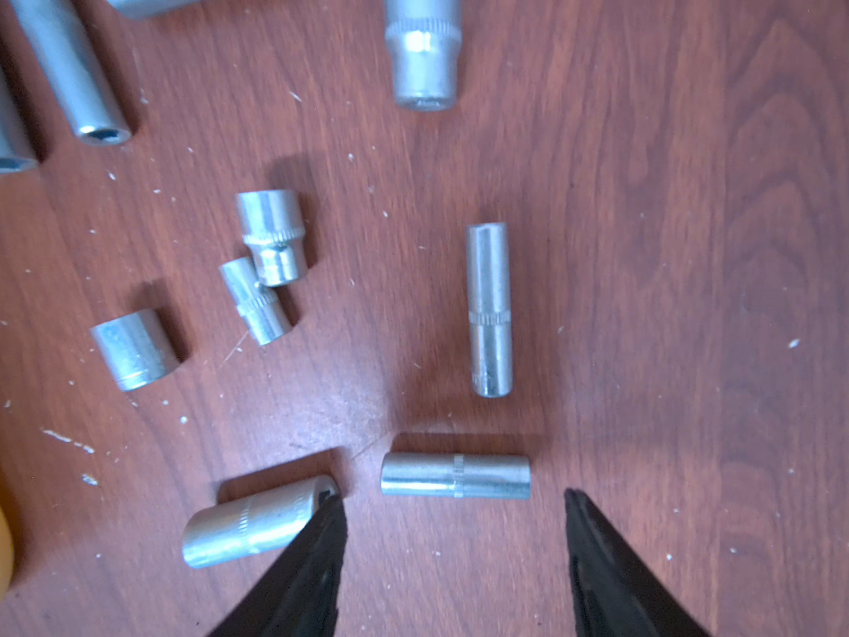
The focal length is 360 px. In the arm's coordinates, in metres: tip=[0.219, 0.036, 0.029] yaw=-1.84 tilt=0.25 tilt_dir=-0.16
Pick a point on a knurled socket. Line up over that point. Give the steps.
Knurled socket: pixel (455, 474)
Where the gripper would land: (466, 485)
Error right in the image ≈ -0.004 m
Error up in the image ≈ 0.003 m
Image right, in the arm's axes = (cos(yaw), sin(yaw)) = (cos(-1.84), sin(-1.84)) = (-0.266, -0.964)
Image up, in the arm's axes = (-sin(yaw), cos(yaw)) = (0.964, -0.266)
Move = error right * image right + error up * image up = -0.004 * (-0.266, -0.964) + 0.003 * (0.964, -0.266) = (0.004, 0.003) m
New position = tip + move = (0.219, 0.036) + (0.004, 0.003) = (0.223, 0.039) m
Distance to move = sqrt(0.004^2 + 0.003^2) = 0.005 m
Lined up before the move (within 0.02 m)? 0.005 < 0.02, so yes
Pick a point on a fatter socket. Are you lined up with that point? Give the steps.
Fatter socket: pixel (242, 529)
Where the gripper would land: (466, 485)
Error right in the image ≈ -0.070 m
Error up in the image ≈ -0.015 m
Image right, in the arm's axes = (cos(yaw), sin(yaw)) = (cos(-1.84), sin(-1.84)) = (-0.266, -0.964)
Image up, in the arm's axes = (-sin(yaw), cos(yaw)) = (0.964, -0.266)
Move = error right * image right + error up * image up = -0.070 * (-0.266, -0.964) + (-0.015) * (0.964, -0.266) = (0.004, 0.071) m
New position = tip + move = (0.219, 0.036) + (0.004, 0.071) = (0.223, 0.107) m
Distance to move = sqrt(0.004^2 + 0.071^2) = 0.071 m
Lined up (within 0.02 m)? 0.071 >= 0.02, so no
